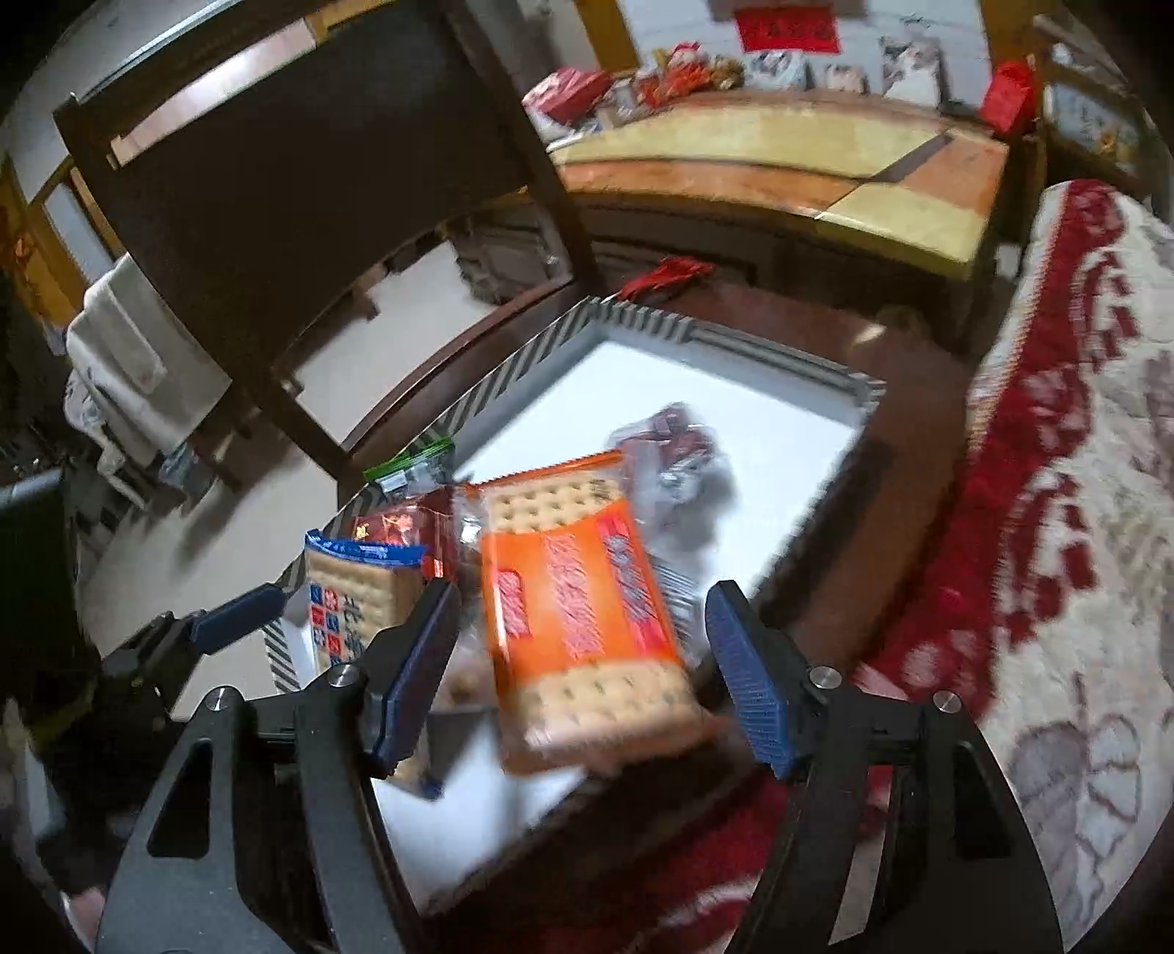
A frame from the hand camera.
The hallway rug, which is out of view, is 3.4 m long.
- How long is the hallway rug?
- 3.4 m
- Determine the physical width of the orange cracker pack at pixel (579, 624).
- 5.8 cm
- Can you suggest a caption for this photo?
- A gripper reaches toward packaged snacks in a shallow box on a chair.
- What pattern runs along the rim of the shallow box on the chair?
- The rim has slanted dark and light stripes.
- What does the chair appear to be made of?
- Dark wood
